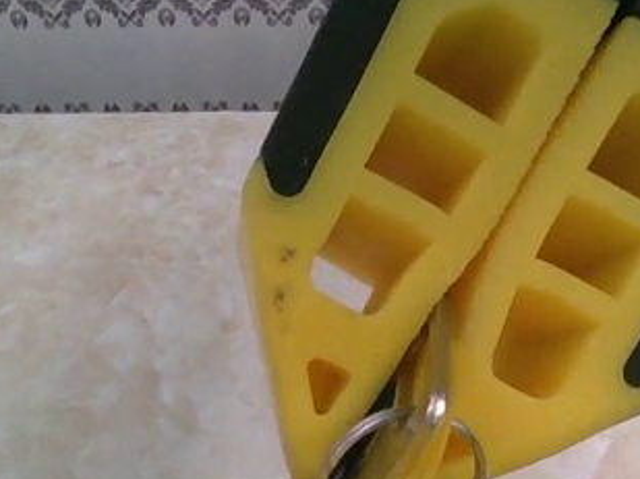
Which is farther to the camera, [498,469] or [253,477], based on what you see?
[253,477]

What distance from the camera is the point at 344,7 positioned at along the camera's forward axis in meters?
0.08

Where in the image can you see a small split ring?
(477, 475)

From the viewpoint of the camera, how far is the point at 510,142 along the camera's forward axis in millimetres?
85

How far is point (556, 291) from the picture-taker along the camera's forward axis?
86mm

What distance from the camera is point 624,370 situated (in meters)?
0.09

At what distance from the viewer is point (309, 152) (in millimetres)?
85

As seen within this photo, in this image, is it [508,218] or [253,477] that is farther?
[253,477]

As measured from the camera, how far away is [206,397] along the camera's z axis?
380 millimetres

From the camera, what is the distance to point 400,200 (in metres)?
0.09

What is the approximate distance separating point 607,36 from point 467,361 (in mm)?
37

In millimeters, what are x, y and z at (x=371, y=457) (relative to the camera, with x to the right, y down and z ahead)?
(6, 25, 90)

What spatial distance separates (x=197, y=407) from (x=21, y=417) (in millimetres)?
80

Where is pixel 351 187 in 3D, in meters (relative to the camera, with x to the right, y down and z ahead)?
(0.003, -0.005, 0.086)

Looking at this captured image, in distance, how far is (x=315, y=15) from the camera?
2.184ft

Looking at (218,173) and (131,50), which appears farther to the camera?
(131,50)

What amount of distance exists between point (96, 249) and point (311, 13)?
0.28 meters
